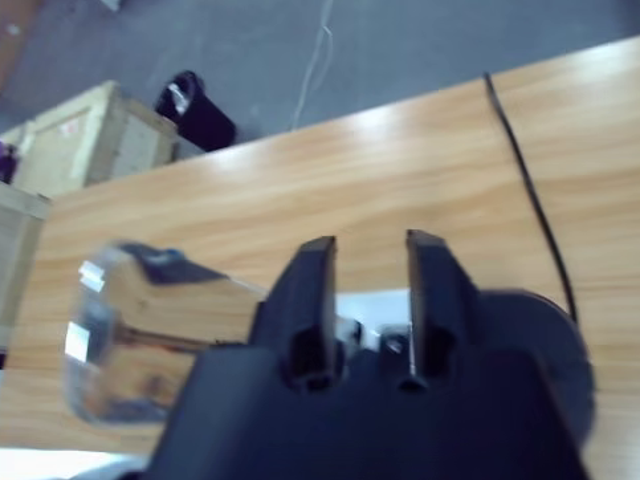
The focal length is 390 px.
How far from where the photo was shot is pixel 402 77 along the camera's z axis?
1514 mm

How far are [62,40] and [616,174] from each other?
4220 millimetres

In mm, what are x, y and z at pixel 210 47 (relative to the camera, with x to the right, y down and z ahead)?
(-599, -1062, 2299)

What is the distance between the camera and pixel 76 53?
324.3 cm

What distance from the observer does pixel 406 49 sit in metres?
1.55

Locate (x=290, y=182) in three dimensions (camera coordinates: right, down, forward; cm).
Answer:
(-4.2, -8.4, 59.1)

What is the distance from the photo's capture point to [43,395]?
28.13 inches

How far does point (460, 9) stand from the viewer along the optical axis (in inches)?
58.26

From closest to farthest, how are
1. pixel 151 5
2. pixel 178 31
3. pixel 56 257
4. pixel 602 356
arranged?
pixel 602 356
pixel 56 257
pixel 178 31
pixel 151 5

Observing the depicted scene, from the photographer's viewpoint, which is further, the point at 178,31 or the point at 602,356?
the point at 178,31

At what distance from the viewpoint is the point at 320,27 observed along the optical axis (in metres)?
1.87

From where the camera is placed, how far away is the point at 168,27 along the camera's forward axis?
262.8cm

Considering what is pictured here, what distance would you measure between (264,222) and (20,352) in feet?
1.89

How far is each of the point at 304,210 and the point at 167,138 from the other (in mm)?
1157

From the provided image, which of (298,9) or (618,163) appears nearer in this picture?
(618,163)

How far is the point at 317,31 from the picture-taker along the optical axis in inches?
73.69

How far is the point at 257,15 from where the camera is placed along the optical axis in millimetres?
2169

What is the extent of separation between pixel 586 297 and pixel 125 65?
3.07m

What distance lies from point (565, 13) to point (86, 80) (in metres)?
3.00

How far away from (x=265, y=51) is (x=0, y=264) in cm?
148.8

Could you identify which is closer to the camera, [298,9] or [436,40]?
[436,40]

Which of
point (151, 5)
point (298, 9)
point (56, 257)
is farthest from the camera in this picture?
point (151, 5)

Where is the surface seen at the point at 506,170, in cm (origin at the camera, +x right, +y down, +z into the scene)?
(21.1, -7.9, 42.8)
